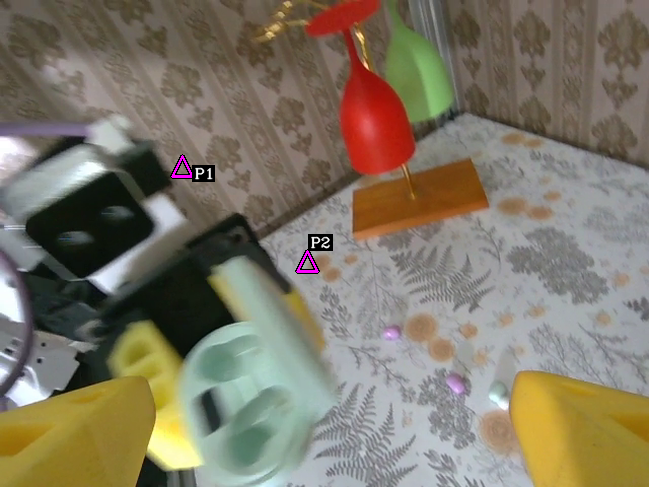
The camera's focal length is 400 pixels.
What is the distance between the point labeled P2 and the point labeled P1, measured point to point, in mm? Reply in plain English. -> The point labeled P2 and the point labeled P1 are 288 millimeters apart.
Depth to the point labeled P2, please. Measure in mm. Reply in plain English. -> From where the picture was taken, the point labeled P2 is about 665 millimeters away.
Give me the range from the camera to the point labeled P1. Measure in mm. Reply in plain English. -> The point labeled P1 has a depth from the camera of 712 millimeters.
